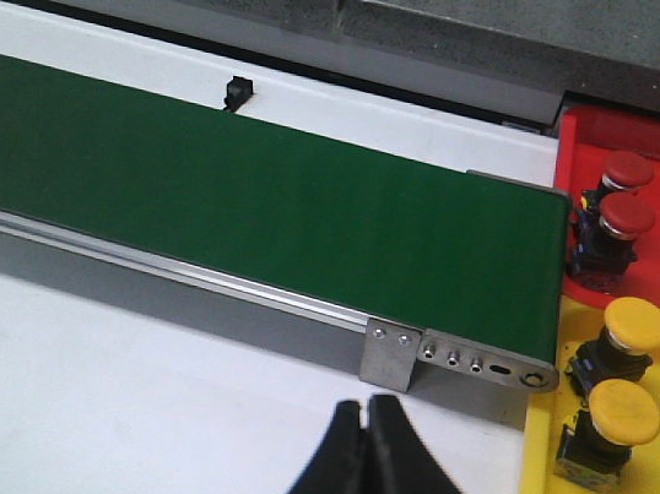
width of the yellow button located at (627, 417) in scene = 0.035m
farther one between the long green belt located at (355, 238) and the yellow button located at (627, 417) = the long green belt
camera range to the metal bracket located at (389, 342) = 0.363m
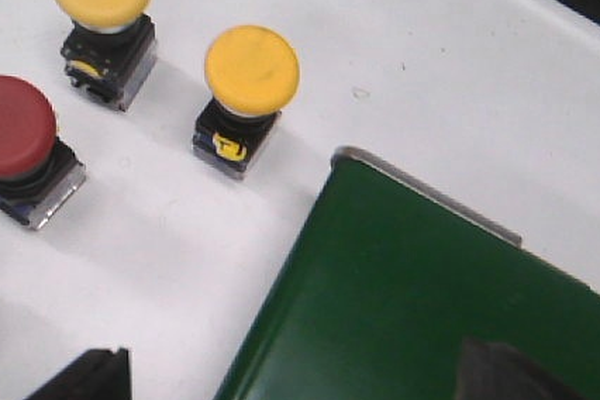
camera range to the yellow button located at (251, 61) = 0.273m
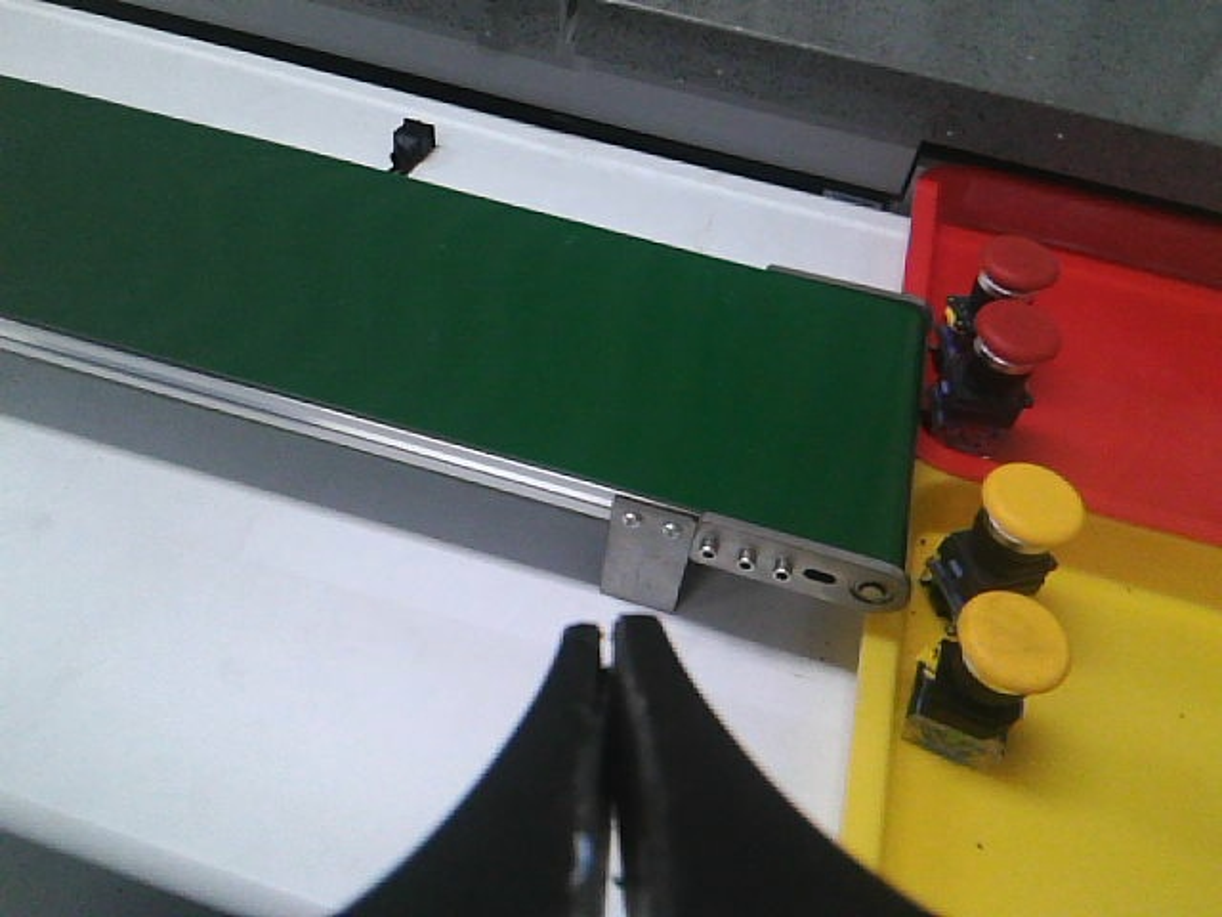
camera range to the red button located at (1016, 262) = 0.449m
